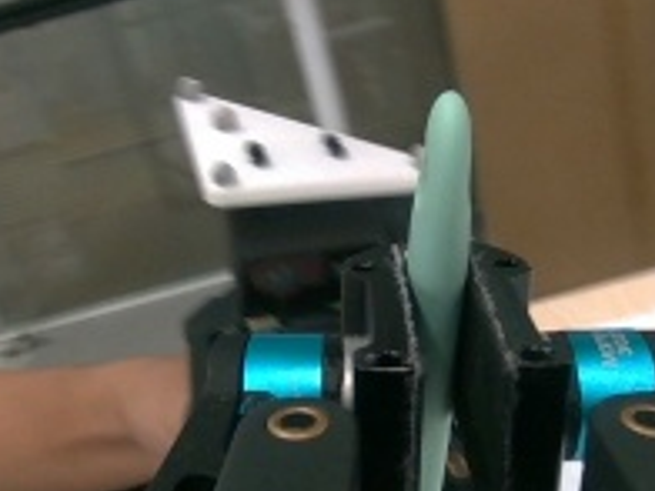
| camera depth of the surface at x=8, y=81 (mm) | 2573 |
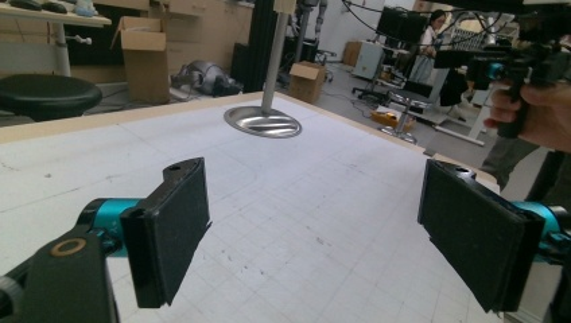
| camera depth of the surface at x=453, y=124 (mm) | 3480 |
